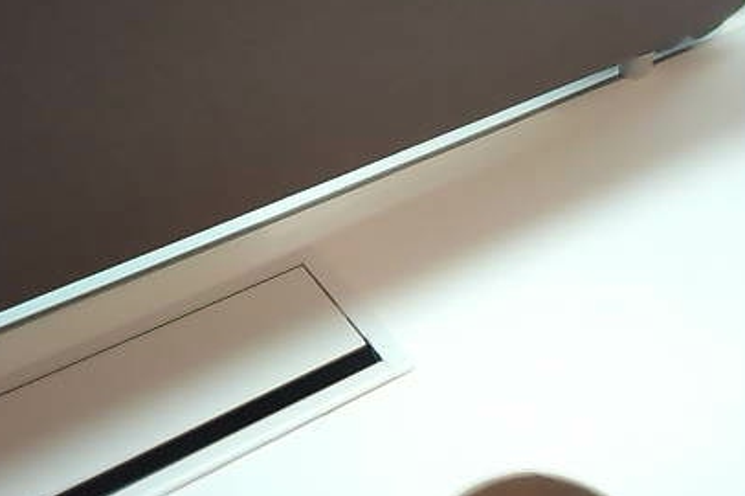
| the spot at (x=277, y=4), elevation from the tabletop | 5.9 in |
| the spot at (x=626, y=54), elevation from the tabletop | 1.1 in |
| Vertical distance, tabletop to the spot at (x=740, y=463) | 0.0 in |
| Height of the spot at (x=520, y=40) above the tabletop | 2.9 in |
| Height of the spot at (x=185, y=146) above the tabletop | 3.4 in |
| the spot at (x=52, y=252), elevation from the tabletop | 1.9 in |
